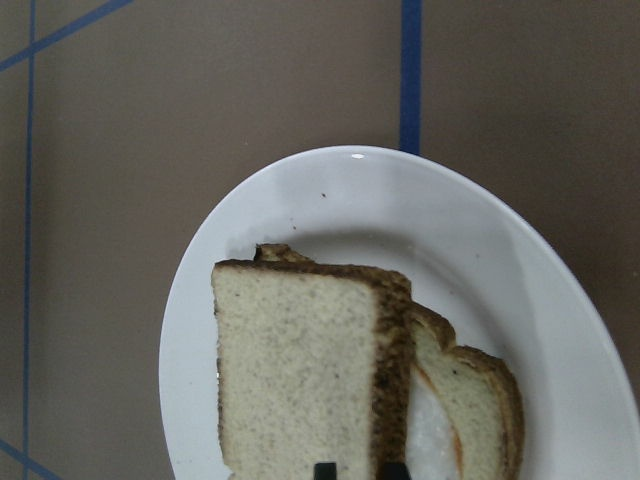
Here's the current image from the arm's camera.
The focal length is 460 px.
| point (39, 292) behind point (271, 404) (depth) (meters) | 0.277 |
| depth reading for point (411, 407) (meters) | 0.155 |
| est. distance point (271, 404) to point (97, 75) (meters) | 0.332 |
